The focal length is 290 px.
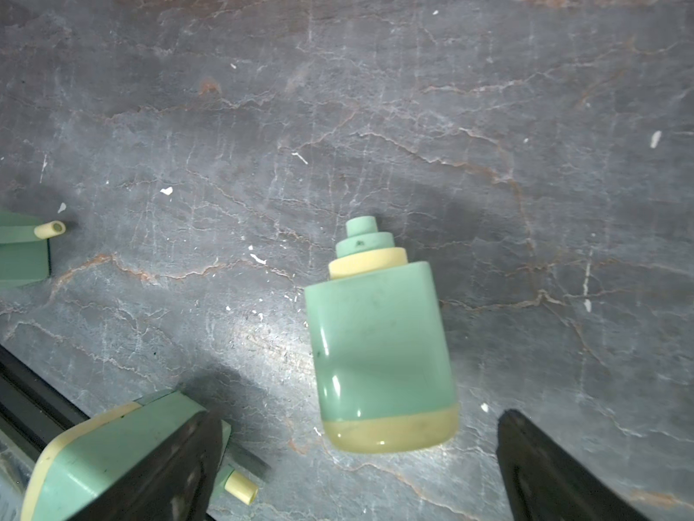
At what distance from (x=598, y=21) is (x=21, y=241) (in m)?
0.429

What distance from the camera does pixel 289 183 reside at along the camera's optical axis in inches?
8.23

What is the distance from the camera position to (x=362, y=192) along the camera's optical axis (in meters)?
0.193

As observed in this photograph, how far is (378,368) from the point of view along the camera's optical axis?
106 millimetres

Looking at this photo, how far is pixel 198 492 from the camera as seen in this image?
0.085m

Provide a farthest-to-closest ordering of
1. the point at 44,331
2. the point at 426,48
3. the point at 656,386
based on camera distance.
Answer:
the point at 44,331, the point at 426,48, the point at 656,386

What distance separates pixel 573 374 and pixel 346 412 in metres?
0.133

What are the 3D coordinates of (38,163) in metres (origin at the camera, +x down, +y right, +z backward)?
(-0.085, -0.289, -0.283)

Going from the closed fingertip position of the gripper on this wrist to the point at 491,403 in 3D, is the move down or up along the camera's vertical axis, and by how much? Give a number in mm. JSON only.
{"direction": "down", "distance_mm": 27}

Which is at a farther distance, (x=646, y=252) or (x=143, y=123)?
(x=143, y=123)

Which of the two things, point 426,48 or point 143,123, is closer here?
point 426,48

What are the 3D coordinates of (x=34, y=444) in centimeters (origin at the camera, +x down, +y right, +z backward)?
(15.1, -27.4, -26.6)

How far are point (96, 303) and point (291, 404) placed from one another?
0.631 ft

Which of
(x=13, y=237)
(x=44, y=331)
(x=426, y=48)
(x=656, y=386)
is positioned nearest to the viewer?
(x=656, y=386)

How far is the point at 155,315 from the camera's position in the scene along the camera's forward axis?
23.7 centimetres

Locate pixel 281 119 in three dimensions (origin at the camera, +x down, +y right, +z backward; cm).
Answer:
(-9.6, -4.7, -21.3)

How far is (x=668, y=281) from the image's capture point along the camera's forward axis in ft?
0.474

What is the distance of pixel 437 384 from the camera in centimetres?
10.2

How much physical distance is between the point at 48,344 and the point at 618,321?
43.0 cm

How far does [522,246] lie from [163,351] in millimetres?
265

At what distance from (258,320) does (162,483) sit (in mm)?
143

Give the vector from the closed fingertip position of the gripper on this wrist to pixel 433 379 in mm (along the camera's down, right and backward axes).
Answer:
(-11, 27, -7)

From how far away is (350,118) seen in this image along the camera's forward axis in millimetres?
198

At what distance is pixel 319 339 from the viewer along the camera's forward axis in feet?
0.375

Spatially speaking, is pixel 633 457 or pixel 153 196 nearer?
pixel 633 457

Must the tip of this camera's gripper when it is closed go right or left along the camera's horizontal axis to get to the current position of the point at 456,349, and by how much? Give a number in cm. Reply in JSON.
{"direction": "right", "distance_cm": 6.2}

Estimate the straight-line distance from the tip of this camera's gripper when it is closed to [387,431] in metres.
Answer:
0.015
